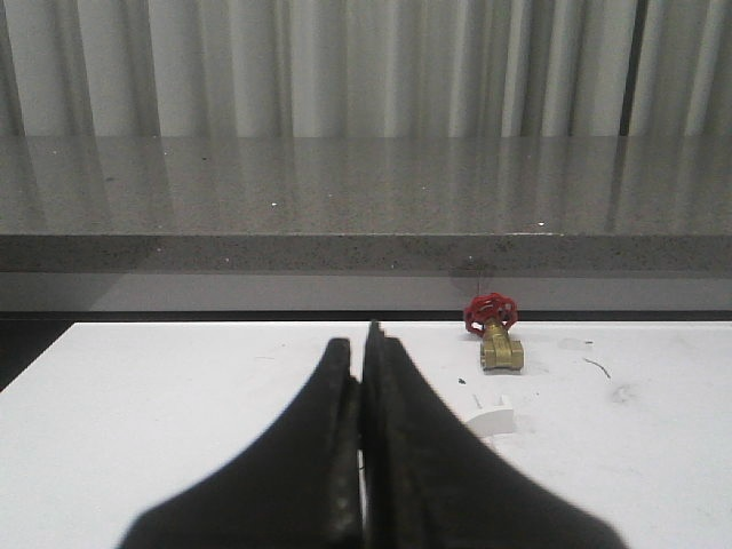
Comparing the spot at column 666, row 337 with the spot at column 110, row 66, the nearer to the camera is the spot at column 666, row 337.
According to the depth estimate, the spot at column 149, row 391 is forty-seven centimetres from the camera.
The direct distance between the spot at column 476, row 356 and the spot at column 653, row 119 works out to ninety centimetres.
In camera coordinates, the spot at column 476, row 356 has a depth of fifty-two centimetres.
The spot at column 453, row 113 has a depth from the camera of one hundred fifteen centimetres.
